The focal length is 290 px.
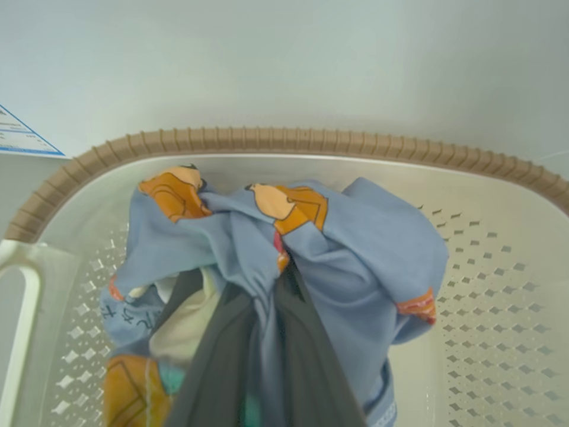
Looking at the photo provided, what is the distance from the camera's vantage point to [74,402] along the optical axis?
0.15 m

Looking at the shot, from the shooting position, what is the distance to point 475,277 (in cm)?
19.7

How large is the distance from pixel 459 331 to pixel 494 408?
0.05 metres

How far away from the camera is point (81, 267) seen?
150 mm

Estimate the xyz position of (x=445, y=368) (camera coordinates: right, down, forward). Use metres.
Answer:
(0.122, 0.118, 0.225)

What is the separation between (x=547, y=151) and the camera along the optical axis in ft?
0.56

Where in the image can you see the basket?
[310,139]

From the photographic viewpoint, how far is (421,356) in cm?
24.0

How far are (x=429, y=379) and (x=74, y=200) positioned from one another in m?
0.27

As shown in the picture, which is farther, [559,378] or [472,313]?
[472,313]

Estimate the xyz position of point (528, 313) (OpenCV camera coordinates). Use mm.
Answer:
(139, 57, 167)

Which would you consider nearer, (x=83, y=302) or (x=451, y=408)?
(x=83, y=302)

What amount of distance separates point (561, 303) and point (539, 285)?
13 mm

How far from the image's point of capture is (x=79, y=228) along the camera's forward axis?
141mm

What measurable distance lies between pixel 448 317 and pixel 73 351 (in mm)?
249

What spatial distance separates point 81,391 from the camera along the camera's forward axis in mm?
153

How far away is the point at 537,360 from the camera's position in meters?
0.16
